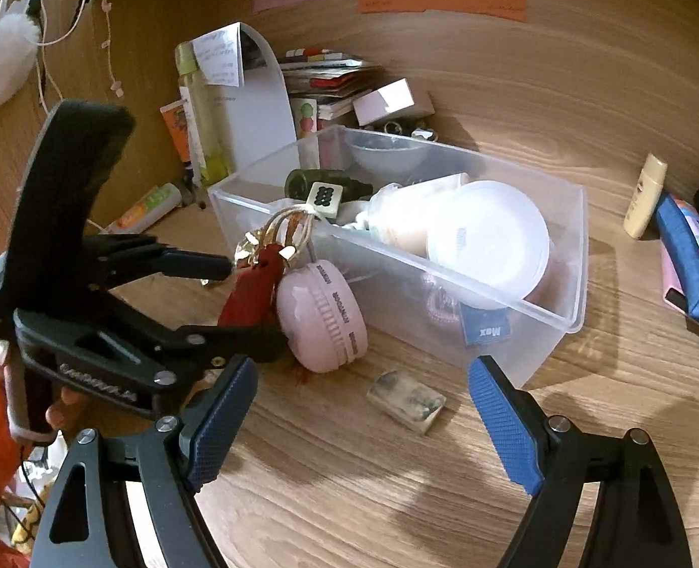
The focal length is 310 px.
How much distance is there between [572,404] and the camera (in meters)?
0.145

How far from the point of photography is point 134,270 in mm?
157

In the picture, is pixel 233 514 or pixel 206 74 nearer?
pixel 233 514

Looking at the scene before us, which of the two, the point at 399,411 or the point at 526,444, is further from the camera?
the point at 399,411

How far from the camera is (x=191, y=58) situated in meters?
0.272

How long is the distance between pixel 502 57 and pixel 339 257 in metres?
0.305

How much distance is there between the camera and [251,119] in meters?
0.332

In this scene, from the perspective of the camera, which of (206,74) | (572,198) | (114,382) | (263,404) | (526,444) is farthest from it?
(206,74)

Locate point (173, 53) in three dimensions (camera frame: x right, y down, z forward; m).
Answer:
(-0.272, -0.347, 0.318)

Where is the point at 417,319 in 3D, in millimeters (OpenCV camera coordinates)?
(39, 20, 174)

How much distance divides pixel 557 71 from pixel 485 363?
34.1 cm

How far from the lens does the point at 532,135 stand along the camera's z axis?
0.293m

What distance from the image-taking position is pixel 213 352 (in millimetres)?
118

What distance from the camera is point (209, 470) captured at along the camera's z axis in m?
0.067

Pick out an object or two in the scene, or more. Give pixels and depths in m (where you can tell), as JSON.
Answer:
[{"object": "small grey block", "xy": [407, 401], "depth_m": 0.157}, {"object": "round pink case", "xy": [324, 312], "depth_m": 0.150}, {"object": "red velvet pouch", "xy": [251, 297], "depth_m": 0.157}, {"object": "pink box", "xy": [384, 101], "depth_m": 0.296}, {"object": "cream bottle", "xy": [646, 197]}, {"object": "clear plastic bin", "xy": [558, 297]}]

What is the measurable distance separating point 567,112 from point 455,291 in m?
0.301

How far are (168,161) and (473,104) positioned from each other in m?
0.441

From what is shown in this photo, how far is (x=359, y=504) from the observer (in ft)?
0.417
